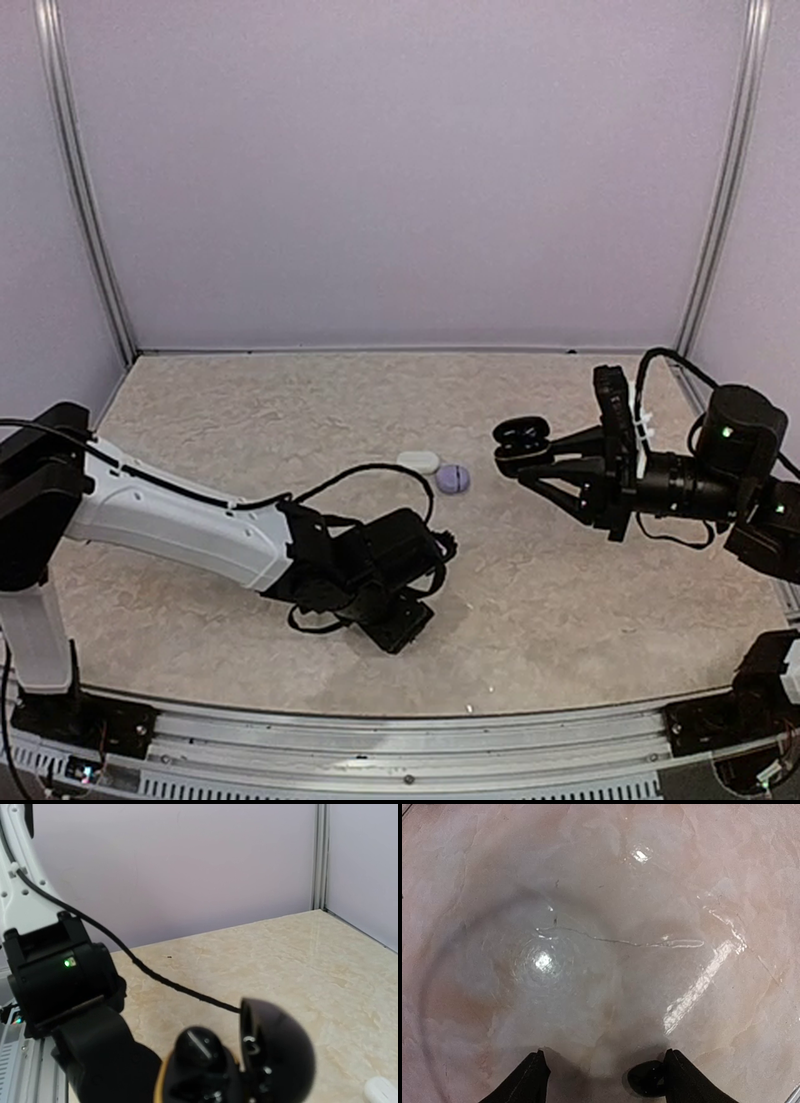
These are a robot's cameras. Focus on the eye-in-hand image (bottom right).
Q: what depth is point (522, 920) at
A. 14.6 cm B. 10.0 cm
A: B
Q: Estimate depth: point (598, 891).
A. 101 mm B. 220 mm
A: A
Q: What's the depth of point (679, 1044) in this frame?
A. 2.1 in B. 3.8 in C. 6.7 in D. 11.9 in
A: B
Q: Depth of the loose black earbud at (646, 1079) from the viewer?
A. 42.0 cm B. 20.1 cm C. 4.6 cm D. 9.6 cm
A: D
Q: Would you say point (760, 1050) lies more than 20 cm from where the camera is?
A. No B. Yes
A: A
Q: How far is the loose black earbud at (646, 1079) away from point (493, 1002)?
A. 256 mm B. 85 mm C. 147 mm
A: B
